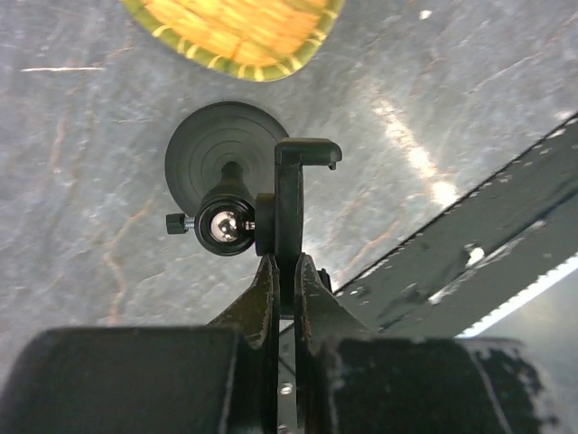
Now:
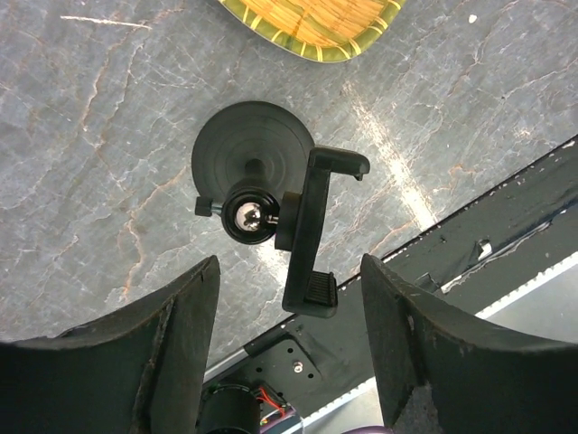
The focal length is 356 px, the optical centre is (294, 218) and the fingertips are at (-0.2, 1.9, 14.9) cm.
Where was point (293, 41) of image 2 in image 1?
[231, 64]
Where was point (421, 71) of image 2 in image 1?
[377, 76]
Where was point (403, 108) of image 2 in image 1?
[362, 115]
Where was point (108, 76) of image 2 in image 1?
[71, 119]
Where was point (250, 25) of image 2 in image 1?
[185, 55]
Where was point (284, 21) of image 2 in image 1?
[223, 46]
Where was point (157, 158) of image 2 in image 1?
[125, 191]
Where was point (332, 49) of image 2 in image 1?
[270, 67]
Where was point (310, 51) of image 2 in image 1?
[248, 73]
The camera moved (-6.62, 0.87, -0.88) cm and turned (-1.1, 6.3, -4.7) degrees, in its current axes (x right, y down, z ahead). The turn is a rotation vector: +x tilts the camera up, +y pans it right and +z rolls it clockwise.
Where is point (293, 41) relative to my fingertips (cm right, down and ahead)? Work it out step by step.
Match in image 1: (231, 64)
Lens distortion: small
With the camera's turn undone = (231, 64) rotated by (1.1, -6.3, 4.7) degrees = (203, 46)
Shift in x = 203 - 293 = -90 px
Pixels from centre = 203 - 294 = -91 px
Depth = (focal length * move right - pixels from centre * move ahead) / shift = (356 * (-6.62) - (-91) * (-0.88)) / (-90) = (-2356.72 - 80.08) / (-90) = -2436.8 / (-90) = 27.1 cm
Right of the camera = (x - centre x) * depth / focal length = (293 - 294) * 27.1 / 356 = -0.1 cm
Down from the camera = (y - centre y) * depth / focal length = (41 - 218) * 27.1 / 356 = -13.5 cm
From the fingertips = (right, down, depth) - fingertips = (-0.1, -13.5, 27.1) - (-0.2, 1.9, 14.9) = (0.1, -15.4, 12.2) cm
Is that point where the fingertips would close? no
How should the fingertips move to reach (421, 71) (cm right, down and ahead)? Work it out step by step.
Match in image 1: (377, 76)
Lens distortion: small
With the camera's turn undone = (377, 76) rotated by (1.1, -6.3, 4.7) degrees = (348, 77)
Shift in x = 348 - 421 = -73 px
Pixels from centre = 348 - 294 = 54 px
Depth = (focal length * move right - pixels from centre * move ahead) / shift = (356 * (-6.62) - 54 * (-0.88)) / (-73) = (-2356.72 - (-47.52)) / (-73) = -2309.2 / (-73) = 31.6 cm
Right of the camera = (x - centre x) * depth / focal length = (421 - 294) * 31.6 / 356 = 11.3 cm
Down from the camera = (y - centre y) * depth / focal length = (71 - 218) * 31.6 / 356 = -13.0 cm
From the fingertips = (right, down, depth) - fingertips = (11.3, -13.0, 31.6) - (-0.2, 1.9, 14.9) = (11.5, -14.9, 16.7) cm
Is that point where the fingertips would close? no
